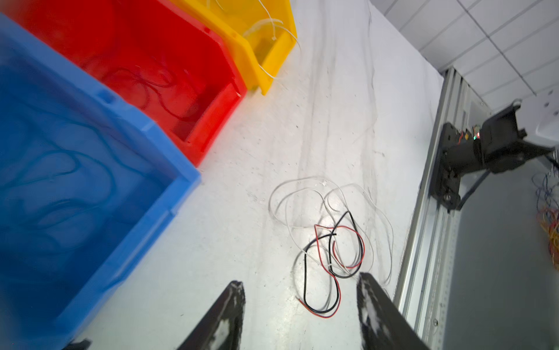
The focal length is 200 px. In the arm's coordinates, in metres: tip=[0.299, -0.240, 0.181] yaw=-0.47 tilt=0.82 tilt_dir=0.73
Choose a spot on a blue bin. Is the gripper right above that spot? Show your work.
Blue bin: at (97, 180)
Spot straight below the gripper: (241, 256)
Error right in the picture ~ -0.152 m
Error up in the picture ~ 0.074 m
Picture right, in the arm's axes = (cos(yaw), sin(yaw)) = (cos(-0.47), sin(-0.47)) = (0.892, -0.453)
Picture up, in the arm's axes = (-sin(yaw), cos(yaw)) = (0.453, 0.892)
Move = error right * picture right + error up * picture up = -0.152 * (0.892, -0.453) + 0.074 * (0.453, 0.892) = (-0.102, 0.135) m
New position = tip + move = (0.299, -0.240) + (-0.102, 0.135) = (0.197, -0.105) m
Length of the move = sqrt((-0.102)**2 + 0.135**2) = 0.169 m
Lined up (within 0.02 m)? 0.169 >= 0.02, so no
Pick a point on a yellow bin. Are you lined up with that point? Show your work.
Yellow bin: at (249, 49)
Spot straight below the gripper: (241, 256)
Error right in the picture ~ -0.017 m, after correcting for the viewing angle (in raw pixels, the point is right of the landing spot)
Error up in the picture ~ 0.212 m
Picture right, in the arm's axes = (cos(yaw), sin(yaw)) = (cos(-0.47), sin(-0.47)) = (0.892, -0.453)
Picture up, in the arm's axes = (-sin(yaw), cos(yaw)) = (0.453, 0.892)
Move = error right * picture right + error up * picture up = -0.017 * (0.892, -0.453) + 0.212 * (0.453, 0.892) = (0.081, 0.197) m
New position = tip + move = (0.299, -0.240) + (0.081, 0.197) = (0.380, -0.043) m
Length of the move = sqrt(0.081**2 + 0.197**2) = 0.213 m
Lined up (within 0.02 m)? 0.213 >= 0.02, so no
